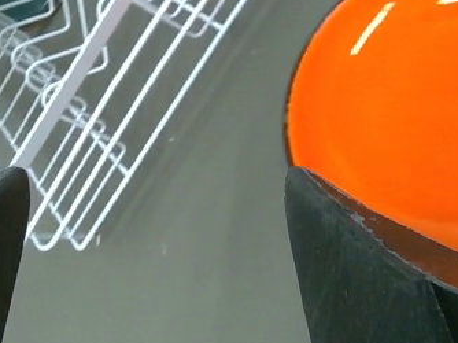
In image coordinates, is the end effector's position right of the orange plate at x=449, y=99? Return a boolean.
False
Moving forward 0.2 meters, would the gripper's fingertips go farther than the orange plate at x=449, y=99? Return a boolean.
True
